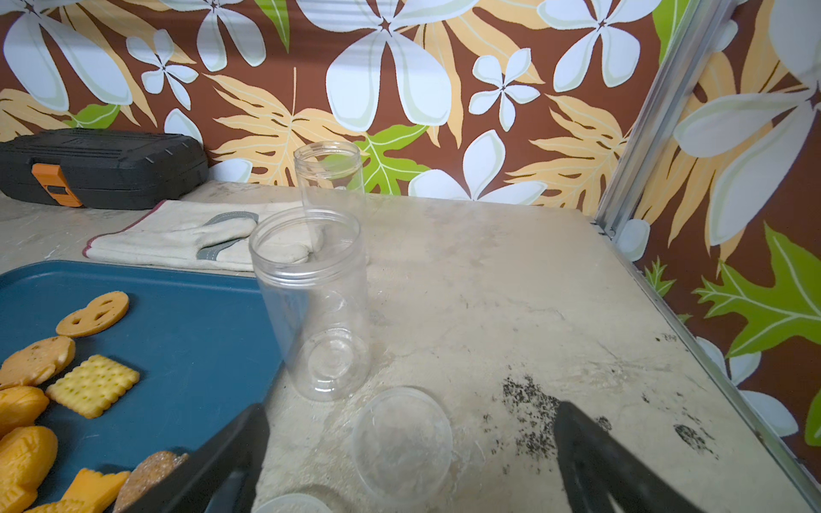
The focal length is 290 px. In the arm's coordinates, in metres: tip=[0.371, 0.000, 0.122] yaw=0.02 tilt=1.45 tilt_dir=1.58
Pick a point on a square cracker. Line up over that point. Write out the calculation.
Square cracker: at (90, 389)
Spot straight below the gripper: below the image
Offset right in the image ≈ -0.218 m
Offset up in the image ≈ 0.065 m
Image right, in the arm's axes = (cos(yaw), sin(yaw)) = (cos(0.02), sin(0.02)) = (1.000, 0.020)
Image up, in the arm's axes = (-sin(yaw), cos(yaw)) = (-0.020, 1.000)
Move = offset right * image right + offset up * image up = -0.218 * (1.000, 0.020) + 0.065 * (-0.020, 1.000) = (-0.219, 0.061) m
Target = tip + move = (0.371, 0.000) + (-0.219, 0.061) = (0.152, 0.061) m
Distance to move = sqrt((-0.219)^2 + 0.061^2) = 0.227 m
Lined up before moving (within 0.02 m)? 0.227 >= 0.02, so no
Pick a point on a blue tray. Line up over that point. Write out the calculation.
Blue tray: at (192, 335)
Spot straight below the gripper: below the image
Offset right in the image ≈ -0.183 m
Offset up in the image ≈ 0.118 m
Image right, in the arm's axes = (cos(yaw), sin(yaw)) = (cos(0.02), sin(0.02)) = (1.000, 0.020)
Image up, in the arm's axes = (-sin(yaw), cos(yaw)) = (-0.020, 1.000)
Move = offset right * image right + offset up * image up = -0.183 * (1.000, 0.020) + 0.118 * (-0.020, 1.000) = (-0.185, 0.114) m
Target = tip + move = (0.371, 0.000) + (-0.185, 0.114) = (0.186, 0.114) m
Distance to move = sqrt((-0.185)^2 + 0.114^2) = 0.217 m
Lined up before moving (within 0.02 m)? 0.217 >= 0.02, so no
